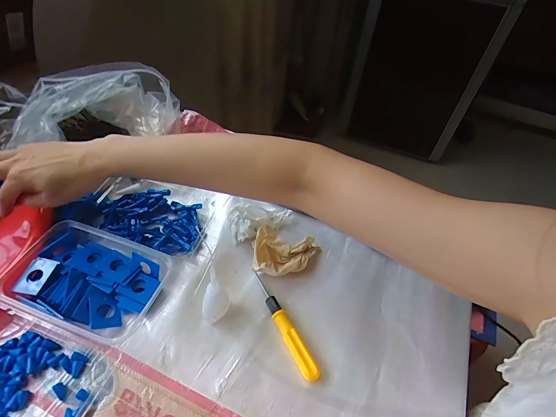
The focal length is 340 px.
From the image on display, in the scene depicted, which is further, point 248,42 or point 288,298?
point 248,42

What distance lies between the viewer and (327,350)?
0.386 m

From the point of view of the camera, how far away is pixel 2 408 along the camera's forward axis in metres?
0.320

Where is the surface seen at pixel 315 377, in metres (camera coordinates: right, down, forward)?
(0.039, 0.176, 0.353)

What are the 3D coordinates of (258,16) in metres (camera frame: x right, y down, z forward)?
(-0.078, -0.756, 1.326)

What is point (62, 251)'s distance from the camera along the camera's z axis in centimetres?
42.1

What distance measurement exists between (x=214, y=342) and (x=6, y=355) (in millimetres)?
212

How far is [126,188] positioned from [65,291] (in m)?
0.171

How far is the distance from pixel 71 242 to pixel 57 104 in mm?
197

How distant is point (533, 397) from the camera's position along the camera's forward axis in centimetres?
24.8

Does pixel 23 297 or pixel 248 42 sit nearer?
pixel 23 297

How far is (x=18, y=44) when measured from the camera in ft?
1.946

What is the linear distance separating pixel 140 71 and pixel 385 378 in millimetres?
559

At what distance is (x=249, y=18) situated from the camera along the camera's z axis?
130.3 centimetres

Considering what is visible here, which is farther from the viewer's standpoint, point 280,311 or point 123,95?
point 123,95

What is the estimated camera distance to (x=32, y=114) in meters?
0.468

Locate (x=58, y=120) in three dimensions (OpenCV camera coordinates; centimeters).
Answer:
(-31.1, -12.5, 47.9)

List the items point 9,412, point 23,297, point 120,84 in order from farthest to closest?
point 120,84 → point 23,297 → point 9,412

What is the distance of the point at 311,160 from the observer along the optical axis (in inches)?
13.73

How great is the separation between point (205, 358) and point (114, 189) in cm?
28.2

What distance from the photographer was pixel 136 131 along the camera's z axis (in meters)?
0.567

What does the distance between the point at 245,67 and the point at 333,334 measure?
4.179 ft

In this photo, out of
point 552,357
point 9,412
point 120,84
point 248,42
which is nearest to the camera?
point 552,357
